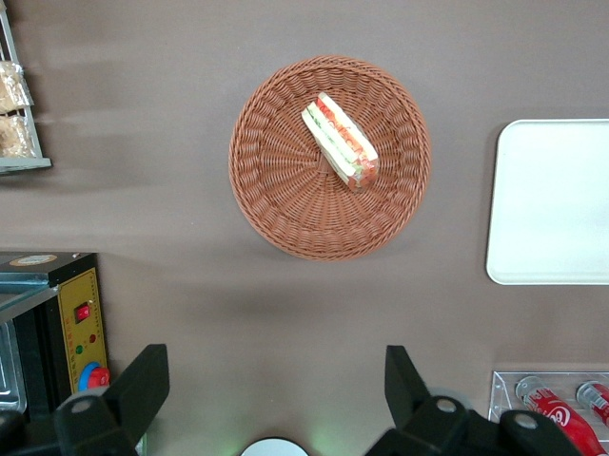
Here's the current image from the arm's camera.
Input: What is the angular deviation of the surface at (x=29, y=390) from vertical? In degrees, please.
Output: 89
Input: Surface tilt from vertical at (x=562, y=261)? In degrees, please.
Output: 90
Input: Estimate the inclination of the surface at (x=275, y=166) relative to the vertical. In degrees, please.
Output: 89
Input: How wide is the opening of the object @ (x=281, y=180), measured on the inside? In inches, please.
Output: 10.8
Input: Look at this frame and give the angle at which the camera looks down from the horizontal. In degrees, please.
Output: 79
